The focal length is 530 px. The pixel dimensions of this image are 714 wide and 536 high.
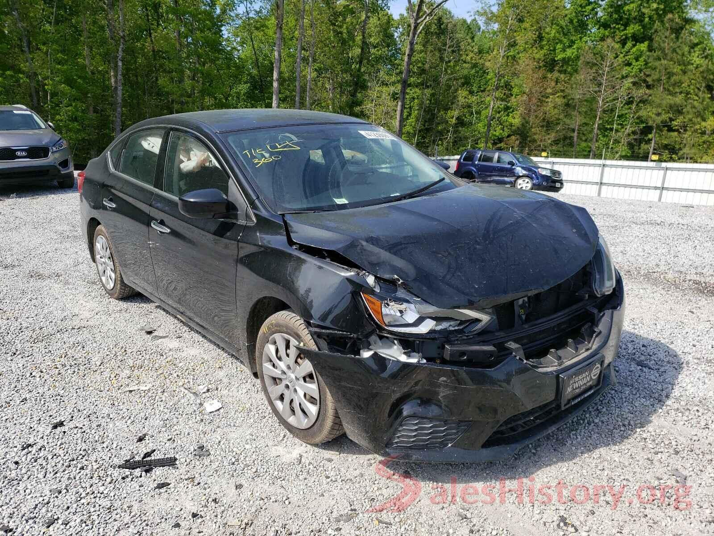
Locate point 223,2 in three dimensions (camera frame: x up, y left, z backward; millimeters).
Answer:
(15971, 8005, -31844)

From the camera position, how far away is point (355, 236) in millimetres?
2699

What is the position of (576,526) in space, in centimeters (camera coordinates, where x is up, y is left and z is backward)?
(-113, -96, -232)

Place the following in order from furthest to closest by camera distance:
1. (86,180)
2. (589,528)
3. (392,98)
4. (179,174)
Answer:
(392,98), (86,180), (179,174), (589,528)

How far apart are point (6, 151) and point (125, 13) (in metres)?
24.4

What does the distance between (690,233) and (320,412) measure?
341 inches

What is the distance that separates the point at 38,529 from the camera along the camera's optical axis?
239 centimetres

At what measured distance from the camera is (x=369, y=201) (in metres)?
3.37

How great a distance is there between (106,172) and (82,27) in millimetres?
30927

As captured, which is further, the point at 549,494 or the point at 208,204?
the point at 208,204

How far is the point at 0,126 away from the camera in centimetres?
1187

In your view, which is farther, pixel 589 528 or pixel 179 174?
pixel 179 174

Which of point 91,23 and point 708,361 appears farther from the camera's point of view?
point 91,23

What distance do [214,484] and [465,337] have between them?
1.46 meters

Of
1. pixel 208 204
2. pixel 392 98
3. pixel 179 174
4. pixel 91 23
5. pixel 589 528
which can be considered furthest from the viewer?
pixel 392 98

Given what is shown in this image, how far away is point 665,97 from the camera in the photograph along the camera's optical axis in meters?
42.4

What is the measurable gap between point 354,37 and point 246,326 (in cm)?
4643

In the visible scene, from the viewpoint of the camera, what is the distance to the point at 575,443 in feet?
9.50

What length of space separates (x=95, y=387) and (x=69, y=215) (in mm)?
7592

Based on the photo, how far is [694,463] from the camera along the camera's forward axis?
273 cm

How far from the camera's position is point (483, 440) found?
2.46 metres

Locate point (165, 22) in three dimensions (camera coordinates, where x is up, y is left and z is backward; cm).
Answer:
(1464, 1142, -3164)

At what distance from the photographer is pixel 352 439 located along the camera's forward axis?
2627 millimetres
